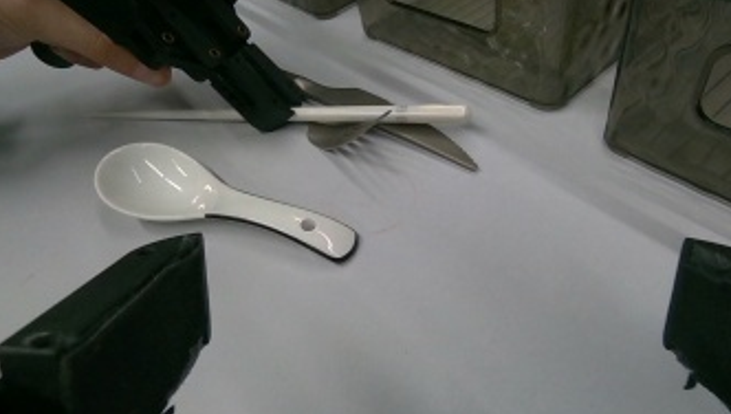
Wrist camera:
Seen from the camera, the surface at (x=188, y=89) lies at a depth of 32 cm.
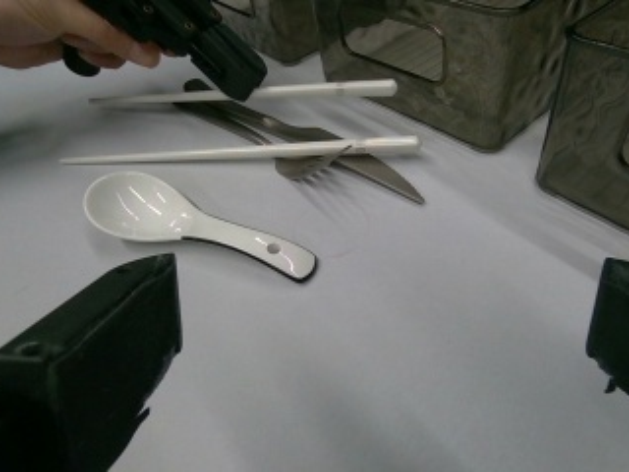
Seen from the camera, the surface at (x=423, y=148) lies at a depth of 24 cm.
